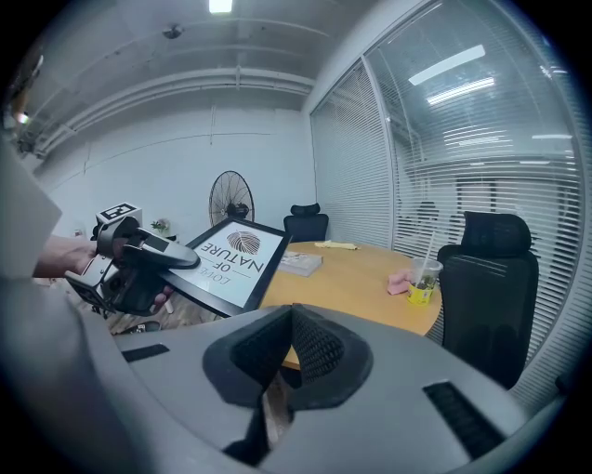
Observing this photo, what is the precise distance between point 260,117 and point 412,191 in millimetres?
2138

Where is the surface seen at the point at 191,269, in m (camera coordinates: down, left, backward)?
(0.045, 0.144, -0.167)

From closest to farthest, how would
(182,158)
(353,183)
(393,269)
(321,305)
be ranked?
(321,305) < (393,269) < (353,183) < (182,158)

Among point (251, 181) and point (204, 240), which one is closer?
point (204, 240)

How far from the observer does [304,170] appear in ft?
6.142

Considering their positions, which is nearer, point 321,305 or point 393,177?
point 321,305

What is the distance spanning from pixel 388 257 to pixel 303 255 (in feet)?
1.564

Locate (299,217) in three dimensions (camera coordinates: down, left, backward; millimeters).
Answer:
(-235, -44, -1637)

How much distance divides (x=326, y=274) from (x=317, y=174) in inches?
59.80

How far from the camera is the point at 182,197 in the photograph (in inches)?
59.20

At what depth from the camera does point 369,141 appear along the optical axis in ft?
2.949

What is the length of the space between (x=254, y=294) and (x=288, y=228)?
4.802 ft

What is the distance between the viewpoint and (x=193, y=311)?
4.120 feet

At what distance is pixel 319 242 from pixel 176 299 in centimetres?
193.6

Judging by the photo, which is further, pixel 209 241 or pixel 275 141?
pixel 275 141

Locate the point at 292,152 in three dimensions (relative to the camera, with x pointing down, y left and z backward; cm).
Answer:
(-120.0, 5.1, -182.3)

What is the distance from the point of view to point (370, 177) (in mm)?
972

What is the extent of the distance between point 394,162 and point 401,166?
58 mm

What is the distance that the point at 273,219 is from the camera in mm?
1870

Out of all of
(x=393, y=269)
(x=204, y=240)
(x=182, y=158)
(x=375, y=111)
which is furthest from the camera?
(x=182, y=158)

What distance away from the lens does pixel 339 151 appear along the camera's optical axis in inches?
48.99

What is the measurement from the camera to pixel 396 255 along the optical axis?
2.357 feet

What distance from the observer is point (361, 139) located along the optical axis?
0.959m
